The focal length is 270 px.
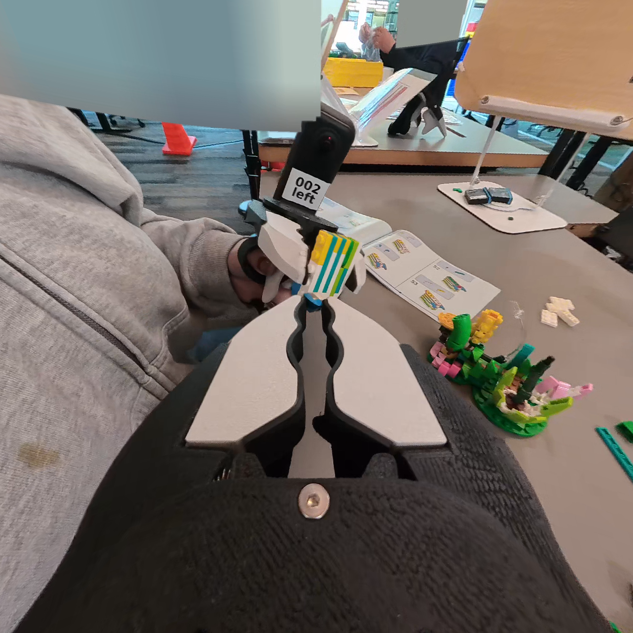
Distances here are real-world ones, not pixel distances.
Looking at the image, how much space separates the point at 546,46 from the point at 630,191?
2.695 m

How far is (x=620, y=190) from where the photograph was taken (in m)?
2.089

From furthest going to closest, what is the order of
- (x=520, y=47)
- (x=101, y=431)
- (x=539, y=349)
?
(x=520, y=47) > (x=539, y=349) > (x=101, y=431)

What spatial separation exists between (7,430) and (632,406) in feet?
1.499

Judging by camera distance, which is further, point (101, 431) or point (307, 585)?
point (101, 431)

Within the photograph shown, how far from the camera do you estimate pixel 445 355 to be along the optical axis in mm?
273

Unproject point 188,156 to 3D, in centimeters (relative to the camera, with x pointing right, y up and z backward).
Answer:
(-135.9, 170.3, -282.5)

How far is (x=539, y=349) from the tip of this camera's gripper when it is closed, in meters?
0.301

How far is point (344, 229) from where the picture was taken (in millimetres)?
455

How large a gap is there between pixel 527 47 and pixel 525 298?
1.391ft

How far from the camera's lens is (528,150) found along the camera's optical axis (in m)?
0.713

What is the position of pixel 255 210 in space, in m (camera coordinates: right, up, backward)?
(-0.043, 0.074, -0.187)

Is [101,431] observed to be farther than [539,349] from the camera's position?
No

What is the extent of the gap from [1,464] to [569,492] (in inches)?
13.43

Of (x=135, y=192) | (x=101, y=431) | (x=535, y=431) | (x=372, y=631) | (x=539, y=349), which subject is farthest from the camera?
(x=539, y=349)

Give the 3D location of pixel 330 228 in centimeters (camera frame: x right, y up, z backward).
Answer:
(1.2, 7.7, -23.4)

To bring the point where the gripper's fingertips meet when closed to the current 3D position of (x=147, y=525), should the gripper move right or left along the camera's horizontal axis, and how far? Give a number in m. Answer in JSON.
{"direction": "left", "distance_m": 0.029}

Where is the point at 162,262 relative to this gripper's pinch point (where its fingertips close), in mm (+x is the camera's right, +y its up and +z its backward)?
(-138, 40, -94)

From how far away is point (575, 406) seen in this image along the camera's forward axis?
0.836 ft

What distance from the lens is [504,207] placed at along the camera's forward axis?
546 mm

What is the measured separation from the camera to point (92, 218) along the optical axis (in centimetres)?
17.9

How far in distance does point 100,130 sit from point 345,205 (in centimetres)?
444.2

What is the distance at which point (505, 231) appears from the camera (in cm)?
48.2

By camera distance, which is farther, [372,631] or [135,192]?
[135,192]

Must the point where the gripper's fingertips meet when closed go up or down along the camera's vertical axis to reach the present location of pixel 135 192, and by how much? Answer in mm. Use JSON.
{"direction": "up", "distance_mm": 113}

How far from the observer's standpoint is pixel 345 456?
0.690 feet

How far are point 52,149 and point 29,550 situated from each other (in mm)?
201
